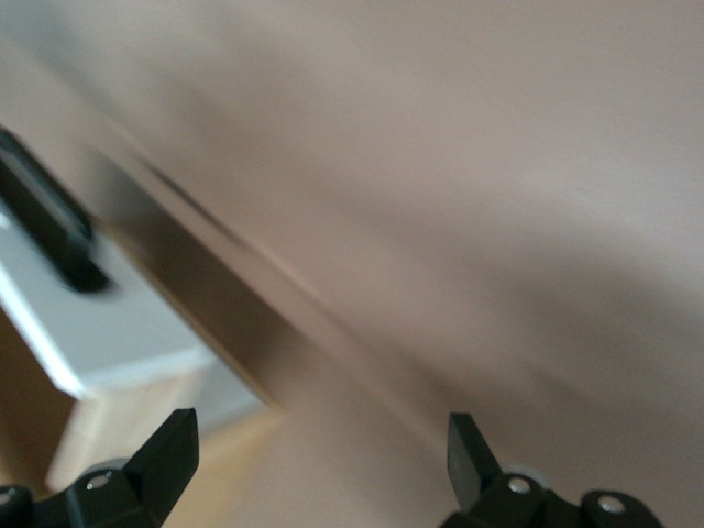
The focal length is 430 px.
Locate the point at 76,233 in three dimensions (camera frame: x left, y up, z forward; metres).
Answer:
(0.179, 0.021, 0.272)

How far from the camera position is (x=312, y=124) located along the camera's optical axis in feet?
1.116

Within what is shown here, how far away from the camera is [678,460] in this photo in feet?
0.751

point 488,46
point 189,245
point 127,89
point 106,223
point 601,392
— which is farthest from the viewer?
point 106,223

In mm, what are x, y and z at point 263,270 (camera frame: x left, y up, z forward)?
(80, -4, 375)

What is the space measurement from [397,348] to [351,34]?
0.777ft

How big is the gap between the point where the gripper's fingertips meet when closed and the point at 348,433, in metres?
0.189

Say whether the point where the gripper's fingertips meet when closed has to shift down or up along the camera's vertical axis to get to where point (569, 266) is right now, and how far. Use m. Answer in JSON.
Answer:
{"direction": "up", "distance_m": 0.059}

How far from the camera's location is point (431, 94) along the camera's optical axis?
28.8 centimetres

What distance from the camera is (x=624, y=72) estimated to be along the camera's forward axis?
0.761 feet

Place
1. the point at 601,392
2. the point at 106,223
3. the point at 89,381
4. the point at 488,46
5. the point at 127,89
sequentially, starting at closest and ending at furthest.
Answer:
the point at 89,381 < the point at 601,392 < the point at 488,46 < the point at 127,89 < the point at 106,223

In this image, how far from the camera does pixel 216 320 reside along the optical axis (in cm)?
41.0

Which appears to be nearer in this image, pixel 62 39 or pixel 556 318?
pixel 556 318

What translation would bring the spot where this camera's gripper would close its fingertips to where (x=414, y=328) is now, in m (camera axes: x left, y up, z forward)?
(-0.053, 0.015, 0.140)

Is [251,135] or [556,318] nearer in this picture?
[556,318]

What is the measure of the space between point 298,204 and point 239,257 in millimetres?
84

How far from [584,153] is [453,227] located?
87mm

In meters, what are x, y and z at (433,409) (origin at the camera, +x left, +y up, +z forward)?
(-0.056, -0.102, 0.299)

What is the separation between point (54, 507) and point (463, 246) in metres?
0.242

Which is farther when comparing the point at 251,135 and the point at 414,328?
the point at 251,135

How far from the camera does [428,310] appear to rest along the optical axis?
0.298 metres

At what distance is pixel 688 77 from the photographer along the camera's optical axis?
21.9 centimetres

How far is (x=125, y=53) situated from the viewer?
0.470m

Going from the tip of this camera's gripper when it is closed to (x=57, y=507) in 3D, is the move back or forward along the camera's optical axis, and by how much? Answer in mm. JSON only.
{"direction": "back", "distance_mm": 61}

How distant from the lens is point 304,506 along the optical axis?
365 mm

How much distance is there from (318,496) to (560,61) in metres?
0.366

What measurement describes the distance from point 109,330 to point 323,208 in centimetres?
17.2
